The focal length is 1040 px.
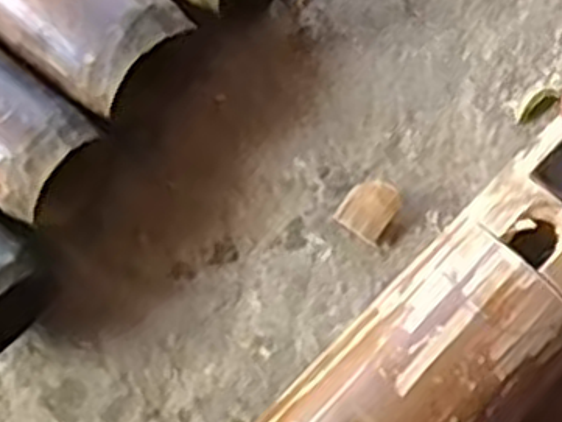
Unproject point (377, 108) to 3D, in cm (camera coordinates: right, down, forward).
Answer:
(4.7, -5.0, 50.8)

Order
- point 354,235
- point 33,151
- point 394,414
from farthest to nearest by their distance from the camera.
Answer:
point 354,235 > point 33,151 > point 394,414

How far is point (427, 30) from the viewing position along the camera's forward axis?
0.523 meters

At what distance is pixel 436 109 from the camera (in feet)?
1.672

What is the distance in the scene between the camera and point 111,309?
48.9cm

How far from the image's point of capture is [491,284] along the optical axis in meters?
0.405

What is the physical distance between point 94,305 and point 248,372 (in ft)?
0.256

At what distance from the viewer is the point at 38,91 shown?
0.462m

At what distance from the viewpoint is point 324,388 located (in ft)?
1.334

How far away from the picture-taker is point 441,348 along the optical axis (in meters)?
0.399

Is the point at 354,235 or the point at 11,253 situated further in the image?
the point at 354,235

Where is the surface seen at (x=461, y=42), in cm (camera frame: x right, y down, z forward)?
(9.1, -8.5, 52.1)

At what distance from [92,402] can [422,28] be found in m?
0.241

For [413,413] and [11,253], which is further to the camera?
[11,253]

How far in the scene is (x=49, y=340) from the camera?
487 millimetres

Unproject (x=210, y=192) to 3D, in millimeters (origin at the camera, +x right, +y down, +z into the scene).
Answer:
(-33, -9, 500)

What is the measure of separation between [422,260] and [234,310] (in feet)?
0.336

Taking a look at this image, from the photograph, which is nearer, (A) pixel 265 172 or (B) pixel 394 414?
(B) pixel 394 414

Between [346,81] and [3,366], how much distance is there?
0.687 ft

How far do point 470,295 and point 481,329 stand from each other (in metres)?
0.014

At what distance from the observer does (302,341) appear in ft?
1.569

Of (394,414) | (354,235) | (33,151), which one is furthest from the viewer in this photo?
(354,235)

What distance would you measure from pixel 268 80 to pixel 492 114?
0.366 ft
